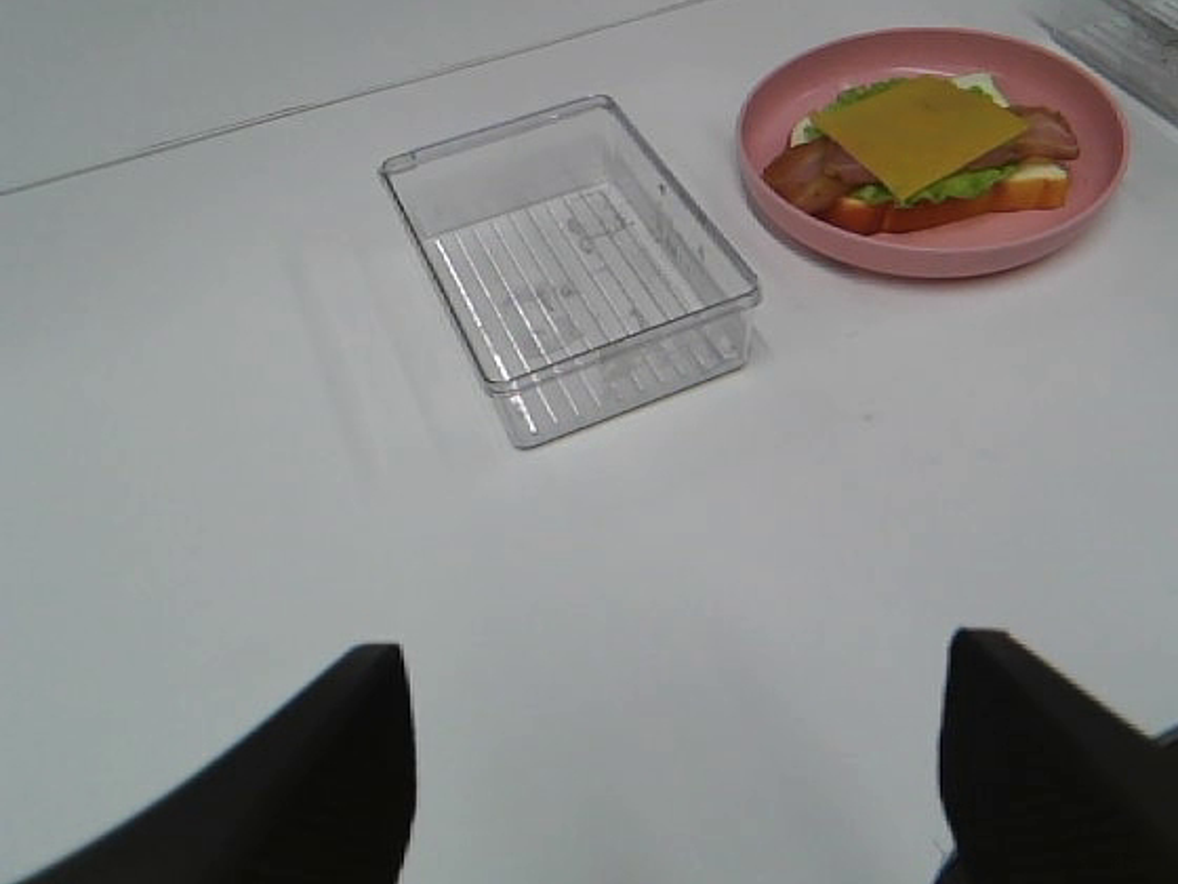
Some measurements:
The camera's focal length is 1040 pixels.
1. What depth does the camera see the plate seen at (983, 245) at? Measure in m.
Its depth is about 0.542m.
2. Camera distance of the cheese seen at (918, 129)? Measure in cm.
55.3cm, roughly.
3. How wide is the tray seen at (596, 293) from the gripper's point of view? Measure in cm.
I'd say 13.7cm.
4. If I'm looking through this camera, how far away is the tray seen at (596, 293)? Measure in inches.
It's roughly 21.4in from the lens.
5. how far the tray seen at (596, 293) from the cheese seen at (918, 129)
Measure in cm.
Approximately 19.2cm.
